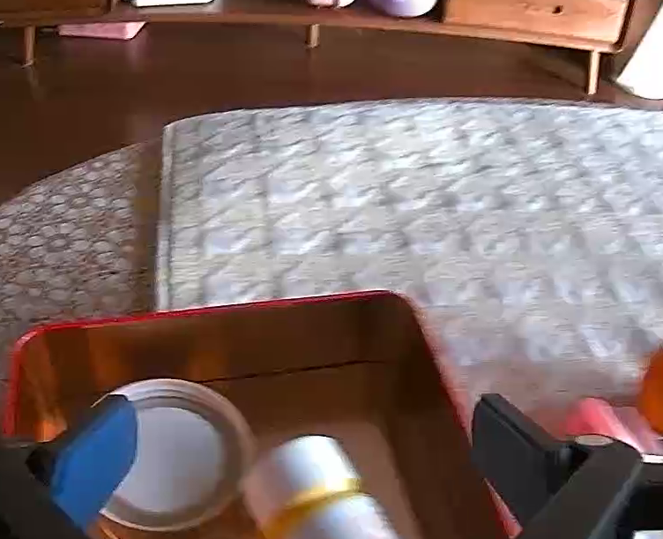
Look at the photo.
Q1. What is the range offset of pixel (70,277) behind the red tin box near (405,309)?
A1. 4 inches

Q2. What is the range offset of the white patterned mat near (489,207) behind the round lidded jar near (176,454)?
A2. 8 inches

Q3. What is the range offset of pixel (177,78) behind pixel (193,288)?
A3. 49 inches

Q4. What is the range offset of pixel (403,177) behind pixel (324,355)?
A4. 6 inches

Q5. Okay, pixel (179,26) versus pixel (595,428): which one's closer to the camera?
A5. pixel (595,428)

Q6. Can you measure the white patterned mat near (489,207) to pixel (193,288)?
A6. 9 inches

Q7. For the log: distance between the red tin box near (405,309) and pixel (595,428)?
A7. 4 inches

